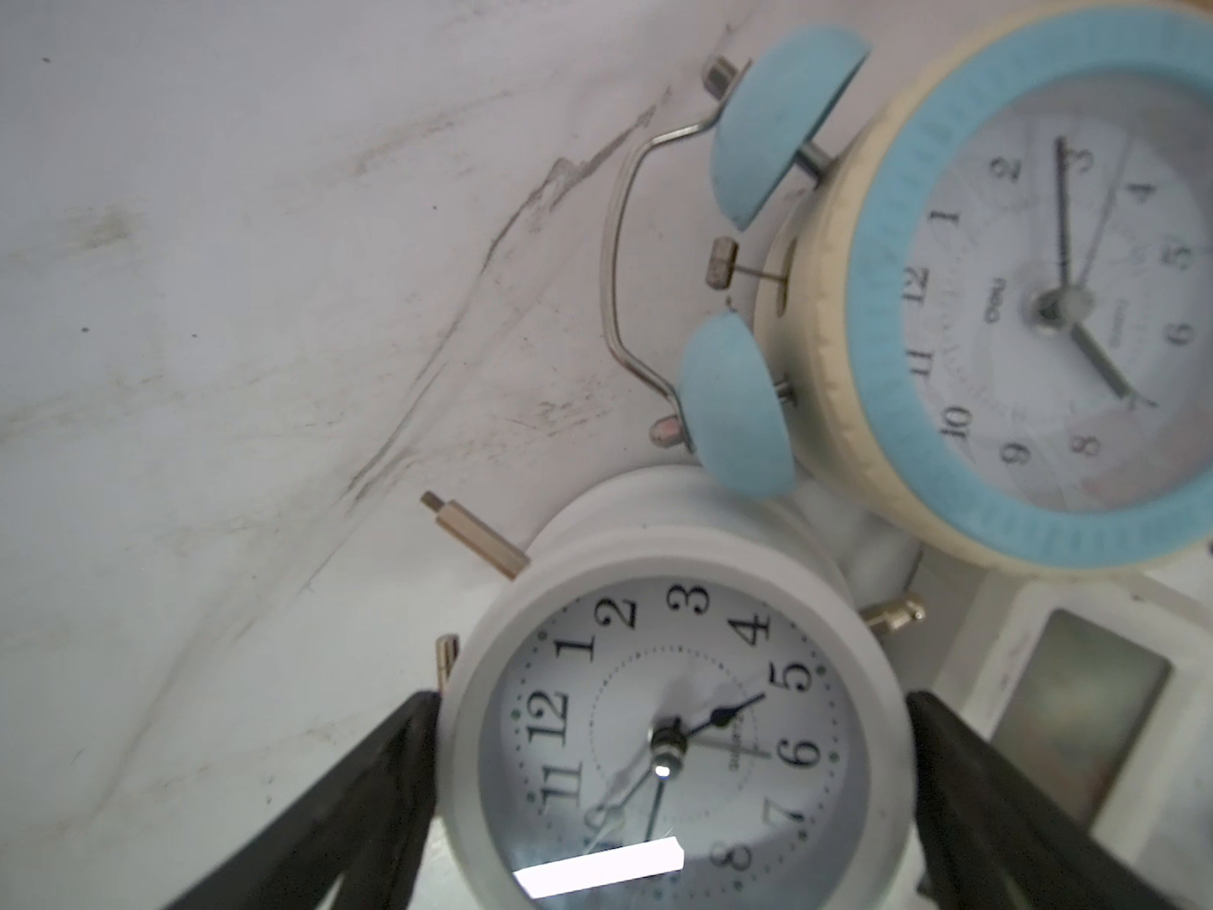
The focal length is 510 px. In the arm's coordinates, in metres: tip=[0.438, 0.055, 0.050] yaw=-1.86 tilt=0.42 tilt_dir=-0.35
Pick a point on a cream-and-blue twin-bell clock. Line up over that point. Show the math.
Cream-and-blue twin-bell clock: pixel (1043, 349)
Where the gripper would land: (673, 726)
Gap right in the image ≈ 0.061 m
Gap up in the image ≈ 0.065 m
Image right, in the arm's axes = (cos(yaw), sin(yaw)) = (cos(-1.86), sin(-1.86)) = (-0.285, -0.958)
Image up, in the arm's axes = (-sin(yaw), cos(yaw)) = (0.958, -0.285)
Move = gap right * image right + gap up * image up = 0.061 * (-0.285, -0.958) + 0.065 * (0.958, -0.285) = (0.045, -0.077) m
New position = tip + move = (0.438, 0.055) + (0.045, -0.077) = (0.483, -0.022) m
Length of the move = sqrt(0.045^2 + (-0.077)^2) = 0.089 m
Already lined up (within 0.02 m)? 0.089 >= 0.02, so no
